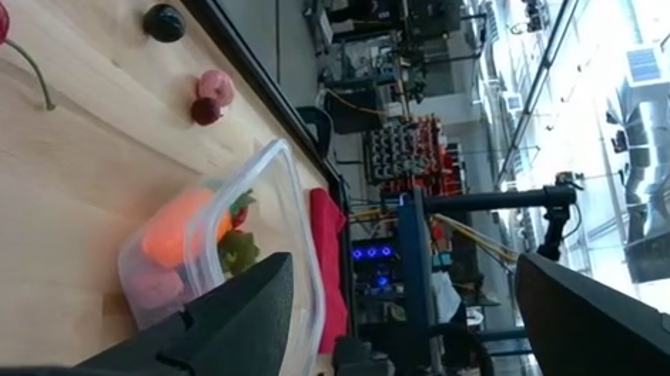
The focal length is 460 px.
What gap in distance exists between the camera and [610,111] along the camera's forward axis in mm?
3765

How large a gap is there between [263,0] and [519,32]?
8.562 feet

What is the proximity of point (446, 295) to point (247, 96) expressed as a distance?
0.984 meters

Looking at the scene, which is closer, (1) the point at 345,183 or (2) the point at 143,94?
(2) the point at 143,94

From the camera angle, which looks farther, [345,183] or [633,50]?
[633,50]

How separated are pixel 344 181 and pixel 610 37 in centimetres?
389.8

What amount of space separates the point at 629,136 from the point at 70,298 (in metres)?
4.145

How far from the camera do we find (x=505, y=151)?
444.5 cm

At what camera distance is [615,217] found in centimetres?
372.5

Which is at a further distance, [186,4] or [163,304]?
[186,4]

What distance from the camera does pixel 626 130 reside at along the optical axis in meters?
3.526

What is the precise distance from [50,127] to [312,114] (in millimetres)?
502

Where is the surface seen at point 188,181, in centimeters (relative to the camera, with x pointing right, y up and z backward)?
(-10.8, 0.5, -35.0)

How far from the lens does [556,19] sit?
4.152 meters

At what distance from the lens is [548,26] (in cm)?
424.2

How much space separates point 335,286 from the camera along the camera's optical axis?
699 millimetres

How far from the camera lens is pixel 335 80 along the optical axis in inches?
180.88

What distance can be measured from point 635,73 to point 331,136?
3687mm

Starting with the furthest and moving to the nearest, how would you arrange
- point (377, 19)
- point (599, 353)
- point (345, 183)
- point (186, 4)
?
point (377, 19) → point (345, 183) → point (186, 4) → point (599, 353)

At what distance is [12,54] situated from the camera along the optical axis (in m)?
0.217

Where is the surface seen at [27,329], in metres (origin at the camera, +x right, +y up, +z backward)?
(-0.131, -0.061, -0.204)

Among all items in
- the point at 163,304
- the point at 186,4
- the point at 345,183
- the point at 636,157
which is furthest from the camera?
the point at 636,157

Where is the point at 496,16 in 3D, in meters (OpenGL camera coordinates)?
(1.612, 1.706, -4.487)
